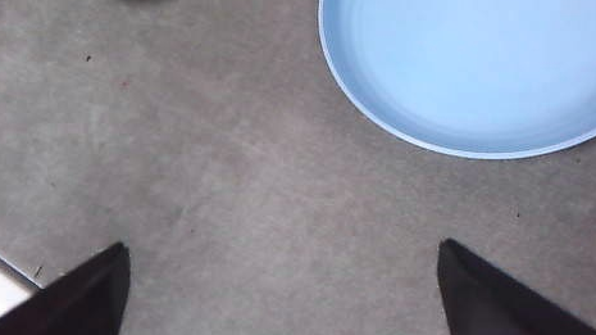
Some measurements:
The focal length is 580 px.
I need the offset from my fingertips to the blue plate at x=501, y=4 along my own left/right, up/down and forward/back axes.
Answer: Right by 5 in, up by 0 in, forward by 10 in.
